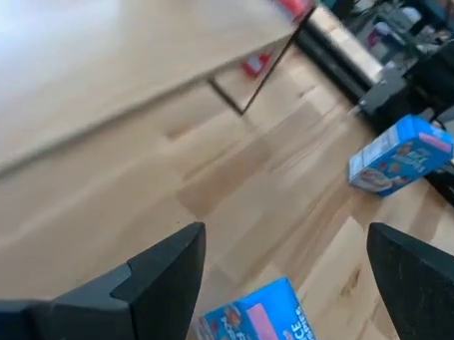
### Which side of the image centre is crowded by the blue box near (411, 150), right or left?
right

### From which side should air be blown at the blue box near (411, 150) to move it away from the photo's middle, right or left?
left

